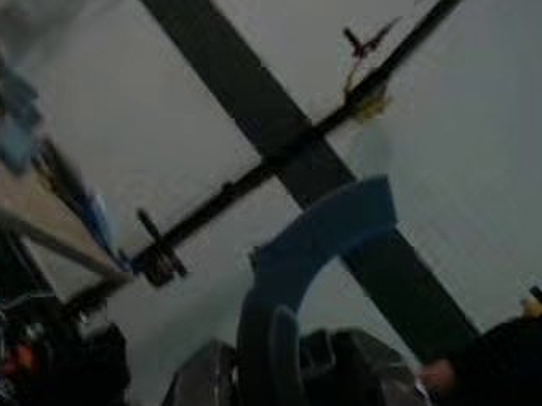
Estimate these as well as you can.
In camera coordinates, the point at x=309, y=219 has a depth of 0.103 m.
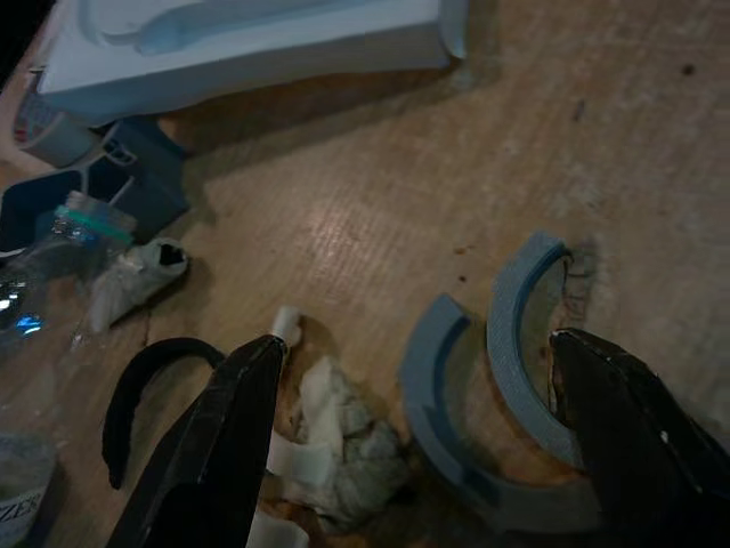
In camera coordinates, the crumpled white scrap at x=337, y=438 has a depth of 0.116 m.
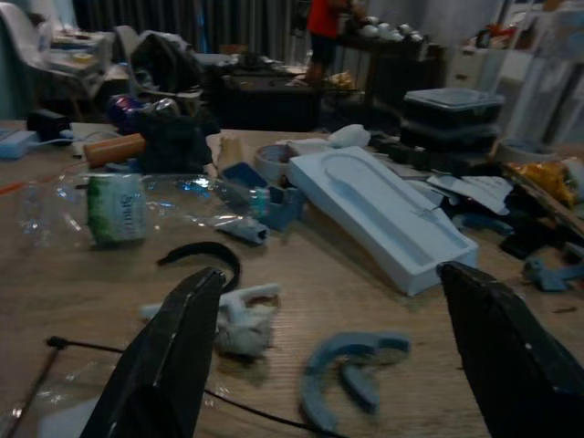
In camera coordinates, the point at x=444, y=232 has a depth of 0.366 m.
